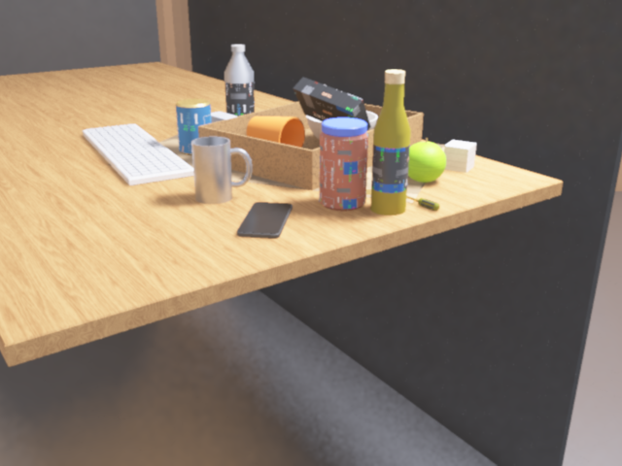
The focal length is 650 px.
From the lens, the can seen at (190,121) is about 1.39 meters away.
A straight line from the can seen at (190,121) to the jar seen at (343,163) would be 0.46 meters long.
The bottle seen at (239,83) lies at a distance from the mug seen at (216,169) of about 0.49 meters.
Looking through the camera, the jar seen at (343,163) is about 1.07 meters away.
